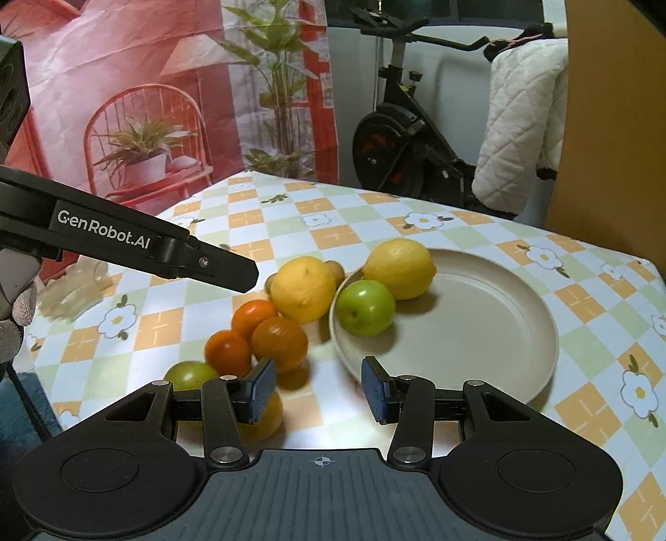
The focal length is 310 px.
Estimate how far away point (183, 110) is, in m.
0.794
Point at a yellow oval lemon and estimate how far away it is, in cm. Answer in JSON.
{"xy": [402, 268], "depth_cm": 25.4}
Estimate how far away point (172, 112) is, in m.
0.782
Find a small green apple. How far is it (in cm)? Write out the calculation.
Pixel: (365, 307)
Opposite edges: (335, 303), (394, 313)
Size in pixels = √((394 − 335)² + (313 − 303)²) = 60 px
True size ≈ 4.8 cm
Distance = focal length × true size / size in pixels = 310 × 4.8 / 60 = 24.8 cm
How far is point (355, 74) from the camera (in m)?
1.298
